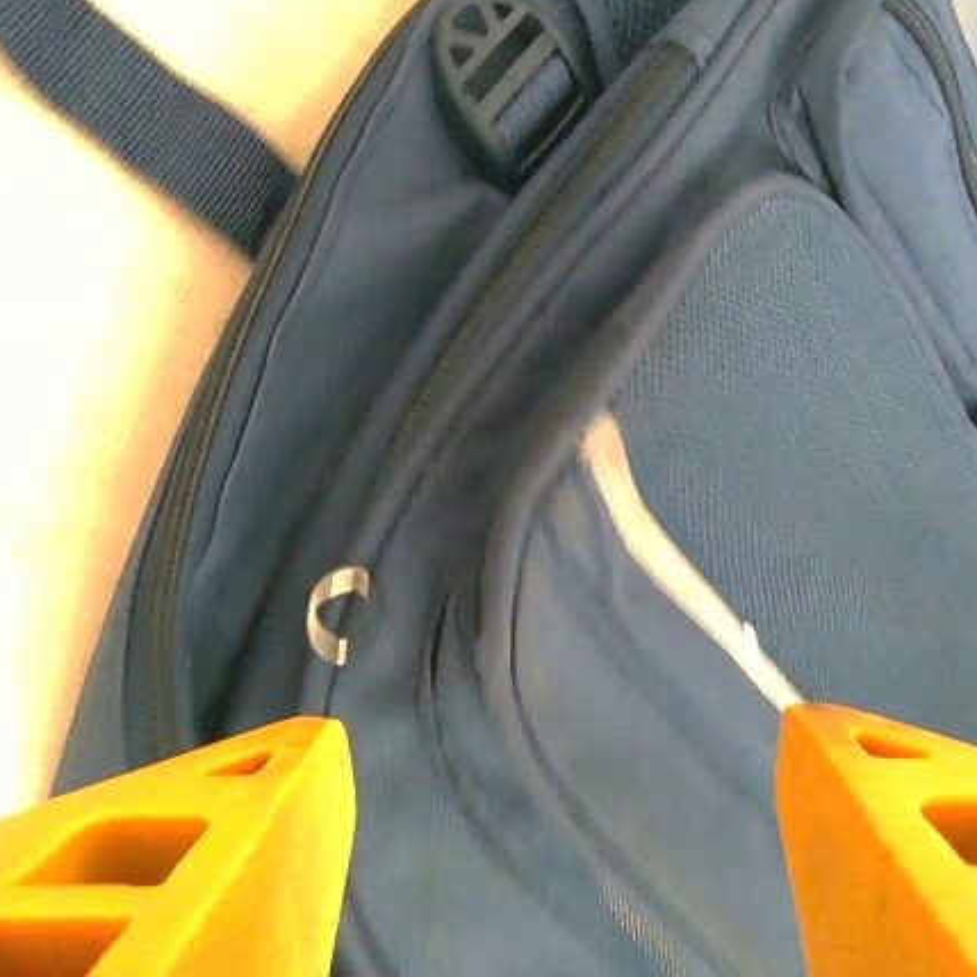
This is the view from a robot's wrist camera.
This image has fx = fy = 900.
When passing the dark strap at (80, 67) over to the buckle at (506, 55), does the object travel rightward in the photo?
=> yes
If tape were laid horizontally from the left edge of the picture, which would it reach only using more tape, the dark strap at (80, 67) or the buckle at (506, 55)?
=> the buckle
